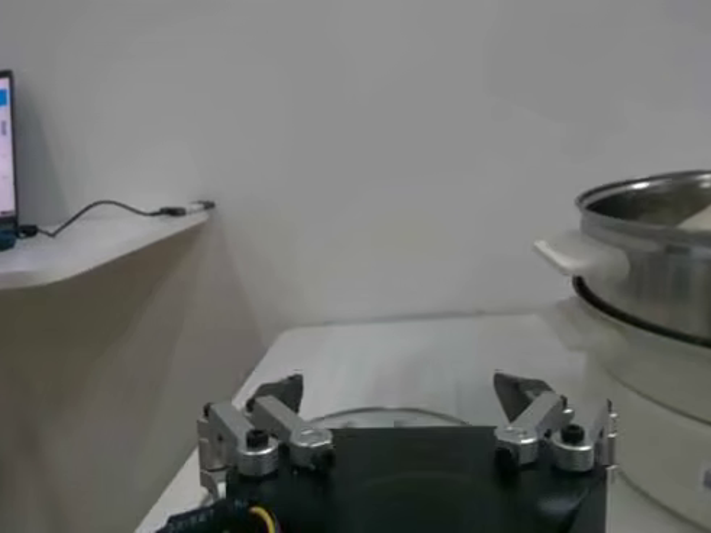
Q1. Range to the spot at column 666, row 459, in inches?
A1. 12.7in

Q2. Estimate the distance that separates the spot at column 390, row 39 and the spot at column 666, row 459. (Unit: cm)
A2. 59.3cm

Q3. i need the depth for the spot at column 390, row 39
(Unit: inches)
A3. 26.2in

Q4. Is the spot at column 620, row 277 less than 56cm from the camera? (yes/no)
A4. yes

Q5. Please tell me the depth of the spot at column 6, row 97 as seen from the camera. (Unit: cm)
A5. 76.7cm

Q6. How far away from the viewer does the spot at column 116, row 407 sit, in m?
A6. 0.904m

